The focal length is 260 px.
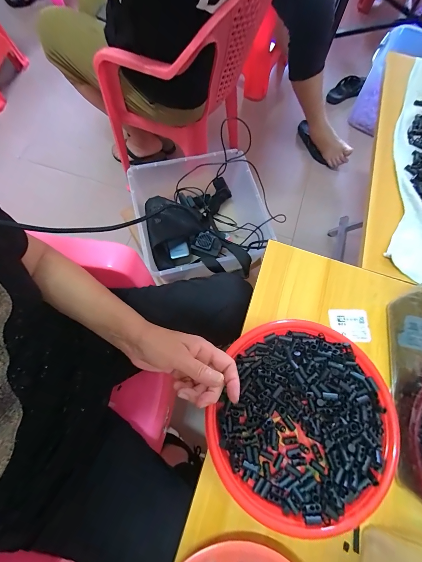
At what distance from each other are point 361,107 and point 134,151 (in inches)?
40.35

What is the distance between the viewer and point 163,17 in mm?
499

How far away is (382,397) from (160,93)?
2.492 ft

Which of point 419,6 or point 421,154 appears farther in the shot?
point 419,6

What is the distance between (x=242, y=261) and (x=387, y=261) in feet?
0.893

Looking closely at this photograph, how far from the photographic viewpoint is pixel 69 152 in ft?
4.453

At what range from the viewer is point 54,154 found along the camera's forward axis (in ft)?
4.414

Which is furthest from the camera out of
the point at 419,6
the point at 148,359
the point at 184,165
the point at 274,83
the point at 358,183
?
the point at 419,6

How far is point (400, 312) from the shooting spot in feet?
1.201

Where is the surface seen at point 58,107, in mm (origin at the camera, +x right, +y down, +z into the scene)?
(-775, -879, 1300)

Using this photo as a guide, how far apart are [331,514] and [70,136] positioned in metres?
1.703

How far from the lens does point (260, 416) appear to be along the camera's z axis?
33.7cm

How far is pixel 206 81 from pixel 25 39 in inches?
58.05

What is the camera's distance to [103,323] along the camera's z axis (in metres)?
0.327

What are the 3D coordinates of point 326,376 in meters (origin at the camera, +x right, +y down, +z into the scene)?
(0.157, 0.131, 0.349)

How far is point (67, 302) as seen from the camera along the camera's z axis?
0.344 m

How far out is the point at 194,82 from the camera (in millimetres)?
595

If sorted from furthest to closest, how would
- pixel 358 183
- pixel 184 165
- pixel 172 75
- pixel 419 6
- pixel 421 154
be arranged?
pixel 419 6
pixel 358 183
pixel 184 165
pixel 172 75
pixel 421 154

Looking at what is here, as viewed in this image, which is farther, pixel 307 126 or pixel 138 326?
pixel 307 126

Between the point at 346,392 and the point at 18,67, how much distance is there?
5.789 feet

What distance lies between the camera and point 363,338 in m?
0.390

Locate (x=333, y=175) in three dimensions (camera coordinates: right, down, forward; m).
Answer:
(0.523, -0.453, 1.099)

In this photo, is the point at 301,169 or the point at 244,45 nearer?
the point at 244,45
